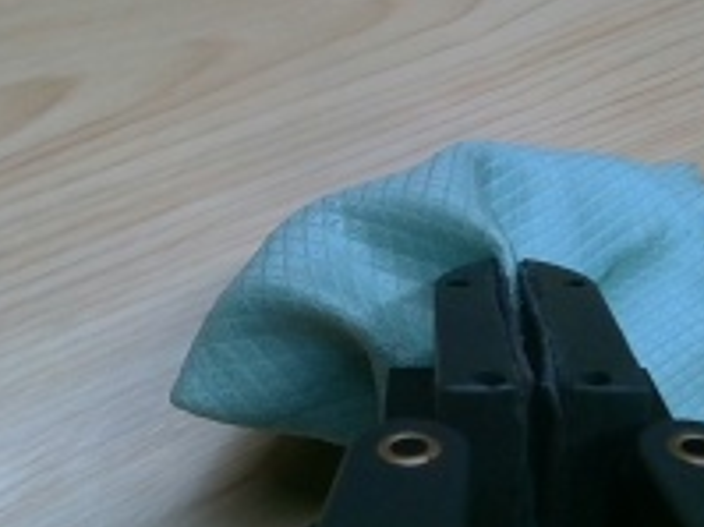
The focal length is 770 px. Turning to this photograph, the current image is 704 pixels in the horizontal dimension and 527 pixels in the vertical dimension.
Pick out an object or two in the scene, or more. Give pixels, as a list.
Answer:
- cloth [603,263]

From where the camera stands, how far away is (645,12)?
22.6 cm

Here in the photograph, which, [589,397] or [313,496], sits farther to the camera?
[313,496]

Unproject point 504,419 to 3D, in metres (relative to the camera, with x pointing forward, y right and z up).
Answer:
(0.075, 0.015, -0.015)

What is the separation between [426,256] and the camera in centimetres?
10.8

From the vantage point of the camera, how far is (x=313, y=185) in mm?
168

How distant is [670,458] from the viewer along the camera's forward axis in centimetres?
6.6

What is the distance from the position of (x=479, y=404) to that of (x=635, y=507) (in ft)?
0.057

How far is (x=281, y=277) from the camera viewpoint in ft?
0.331

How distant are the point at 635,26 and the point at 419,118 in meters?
0.084

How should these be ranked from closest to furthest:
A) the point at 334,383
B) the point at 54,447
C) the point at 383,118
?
the point at 334,383, the point at 54,447, the point at 383,118

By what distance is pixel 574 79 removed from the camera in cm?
20.3

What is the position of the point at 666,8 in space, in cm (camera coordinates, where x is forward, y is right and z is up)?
(22.9, 9.7, 7.9)

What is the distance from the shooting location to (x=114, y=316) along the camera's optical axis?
0.144 m

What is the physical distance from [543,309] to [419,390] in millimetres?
18

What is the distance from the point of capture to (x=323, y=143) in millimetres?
175

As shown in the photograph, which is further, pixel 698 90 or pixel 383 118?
pixel 698 90

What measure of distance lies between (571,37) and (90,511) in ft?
0.558
